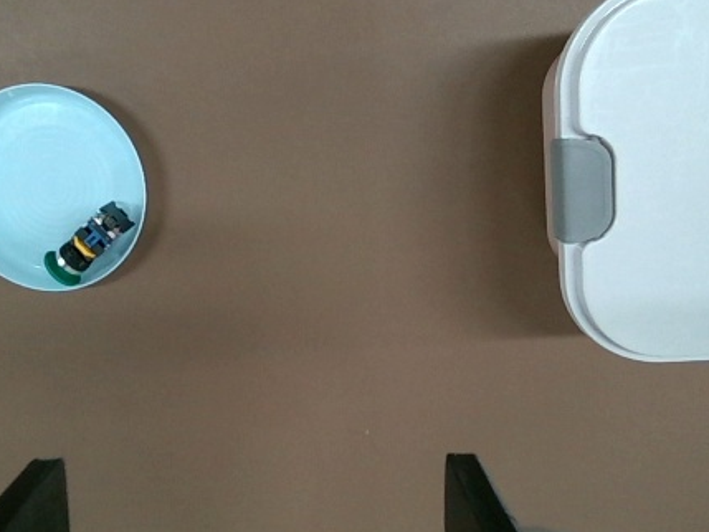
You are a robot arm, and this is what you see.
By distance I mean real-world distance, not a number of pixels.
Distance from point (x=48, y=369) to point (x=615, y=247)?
Somewhere around 50.7 centimeters.
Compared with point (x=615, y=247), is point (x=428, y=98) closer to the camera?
No
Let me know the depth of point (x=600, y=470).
62.1 centimeters.
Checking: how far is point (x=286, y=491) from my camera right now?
63.2 centimeters, roughly.
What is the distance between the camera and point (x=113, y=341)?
I'd estimate 59.3 centimeters.
